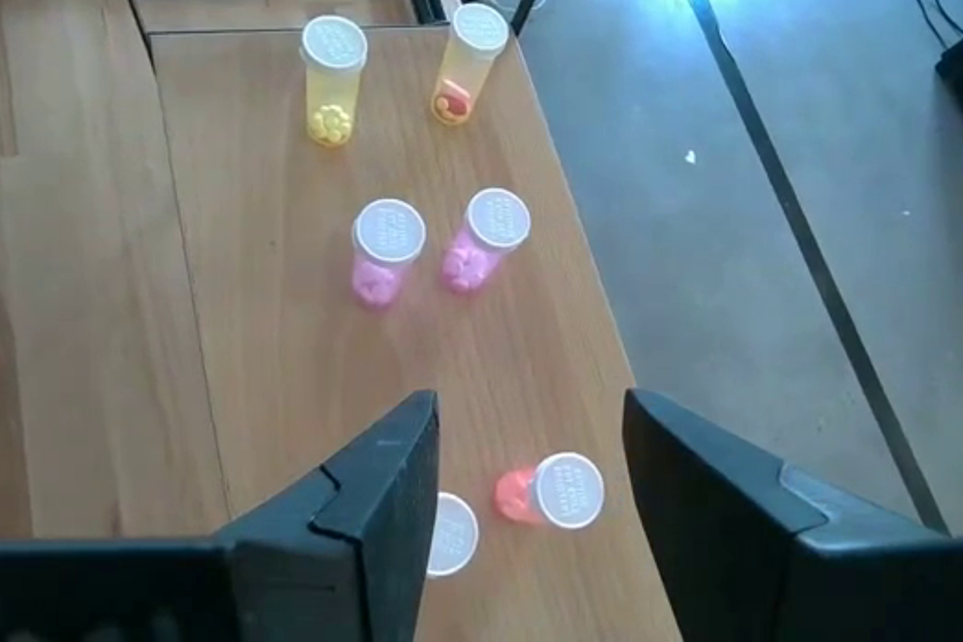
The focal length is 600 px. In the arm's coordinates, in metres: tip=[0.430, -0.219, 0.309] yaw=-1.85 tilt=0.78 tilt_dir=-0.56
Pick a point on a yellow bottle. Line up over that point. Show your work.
Yellow bottle: at (334, 45)
Where the gripper would land: (405, 489)
Gap right in the picture ~ -0.049 m
Gap up in the picture ~ 0.168 m
Picture right, in the arm's axes = (cos(yaw), sin(yaw)) = (cos(-1.85), sin(-1.85)) = (-0.276, -0.961)
Picture up, in the arm's axes = (-sin(yaw), cos(yaw)) = (0.961, -0.276)
Move = gap right * picture right + gap up * picture up = -0.049 * (-0.276, -0.961) + 0.168 * (0.961, -0.276) = (0.175, 0.001) m
Goal = tip + move = (0.430, -0.219) + (0.175, 0.001) = (0.605, -0.218) m
Length of the move = sqrt(0.175**2 + 0.001**2) = 0.175 m
Lined up before the move (within 0.02 m)? 0.175 >= 0.02, so no
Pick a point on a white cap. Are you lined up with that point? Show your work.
White cap: at (458, 530)
Where the gripper would land: (405, 489)
Gap right in the picture ~ 0.009 m
Gap up in the picture ~ -0.017 m
Picture right, in the arm's axes = (cos(yaw), sin(yaw)) = (cos(-1.85), sin(-1.85)) = (-0.276, -0.961)
Picture up, in the arm's axes = (-sin(yaw), cos(yaw)) = (0.961, -0.276)
Move = gap right * picture right + gap up * picture up = 0.009 * (-0.276, -0.961) + (-0.017) * (0.961, -0.276) = (-0.019, -0.004) m
Goal = tip + move = (0.430, -0.219) + (-0.019, -0.004) = (0.411, -0.223) m
Length of the move = sqrt((-0.019)**2 + (-0.004)**2) = 0.019 m
Lined up (within 0.02 m)? 0.019 < 0.02, so yes
